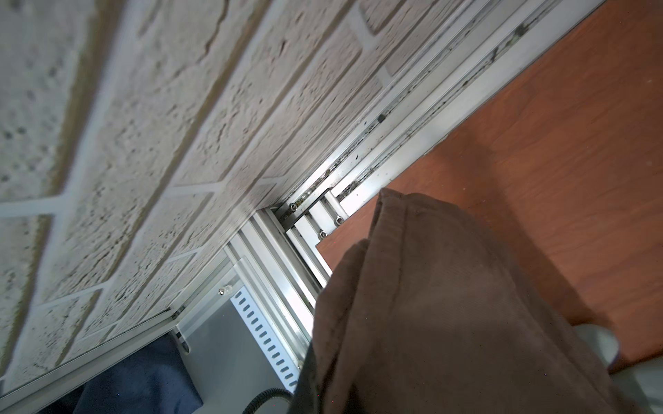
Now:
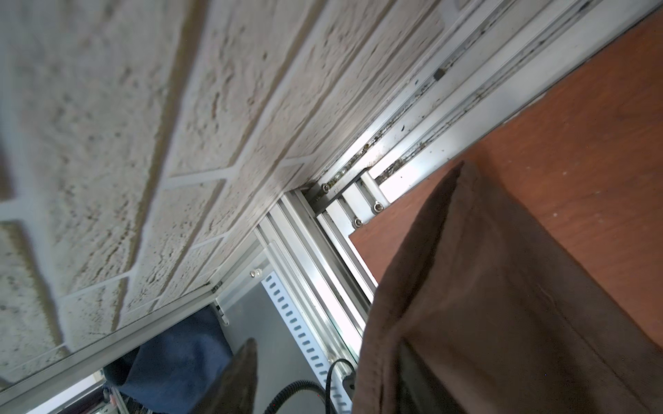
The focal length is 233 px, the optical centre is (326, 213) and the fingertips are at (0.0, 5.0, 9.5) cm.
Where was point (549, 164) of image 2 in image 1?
[454, 182]
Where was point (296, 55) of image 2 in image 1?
[280, 101]
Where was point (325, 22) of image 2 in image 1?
[302, 82]
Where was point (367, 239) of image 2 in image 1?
[331, 247]
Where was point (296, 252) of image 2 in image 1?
[267, 266]
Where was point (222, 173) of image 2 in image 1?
[212, 186]
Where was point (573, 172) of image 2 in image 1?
[469, 187]
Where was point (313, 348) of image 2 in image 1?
[283, 360]
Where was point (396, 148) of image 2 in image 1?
[352, 172]
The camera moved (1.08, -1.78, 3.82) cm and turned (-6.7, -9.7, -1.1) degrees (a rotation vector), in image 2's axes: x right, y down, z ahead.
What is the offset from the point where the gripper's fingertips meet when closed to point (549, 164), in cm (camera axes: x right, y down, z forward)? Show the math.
In image 1: (454, 182)
Lens distortion: small
With the camera's turn undone = (454, 182) rotated by (6.7, 9.7, 1.1) degrees = (516, 151)
Disparity in x = 516 - 549 = -33 px
Pixels from centre = 516 - 326 = 190 px
Depth = (focal length * move right - pixels from centre * move ahead) / disparity = (233 * 1.08 - 190 * 3.82) / (-33) = (251.64 - 725.8) / (-33) = -474.16 / (-33) = 14.4 cm
Right of the camera = (x - centre x) * depth / focal length = (549 - 326) * 14.4 / 233 = 13.8 cm
Down from the camera = (y - centre y) * depth / focal length = (164 - 213) * 14.4 / 233 = -3.0 cm
From the fingertips = (right, down, depth) - fingertips = (13.8, -3.0, 14.4) - (0.0, 5.0, 9.5) = (13.8, -8.0, 4.9) cm
Between the fingers? no
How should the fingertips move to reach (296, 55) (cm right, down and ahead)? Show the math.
In image 1: (280, 101)
Lens distortion: small
With the camera's turn undone = (280, 101) rotated by (6.7, 9.7, 1.1) degrees = (321, 67)
Disparity in x = 321 - 296 = 25 px
Pixels from centre = 321 - 326 = -5 px
Depth = (focal length * move right - pixels from centre * move ahead) / disparity = (233 * 1.08 - (-5) * 3.82) / 25 = (251.64 - (-19.1)) / 25 = 270.74 / 25 = 10.8 cm
Right of the camera ~ -1.4 cm
Down from the camera ~ -6.9 cm
From the fingertips = (right, down, depth) - fingertips = (-1.4, -6.9, 10.8) - (0.0, 5.0, 9.5) = (-1.4, -11.9, 1.3) cm
Between the fingers? no
